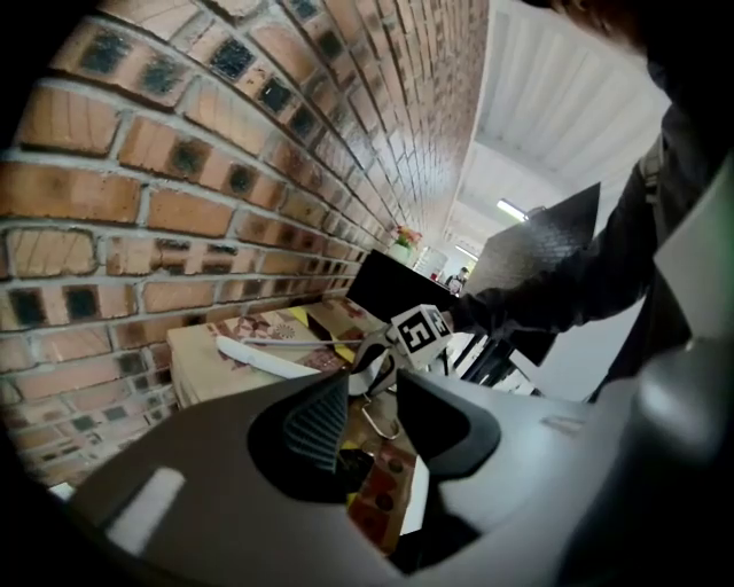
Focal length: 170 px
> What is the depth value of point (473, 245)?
The camera is 396.3 cm from point (473, 245).
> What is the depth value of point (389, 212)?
The camera is 65.3 cm from point (389, 212).
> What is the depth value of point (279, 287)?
The camera is 36.5 cm from point (279, 287).
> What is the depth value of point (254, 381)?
The camera is 19.9 cm from point (254, 381).
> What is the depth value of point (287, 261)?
The camera is 34.8 cm from point (287, 261).
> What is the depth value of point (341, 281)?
The camera is 63.7 cm from point (341, 281).
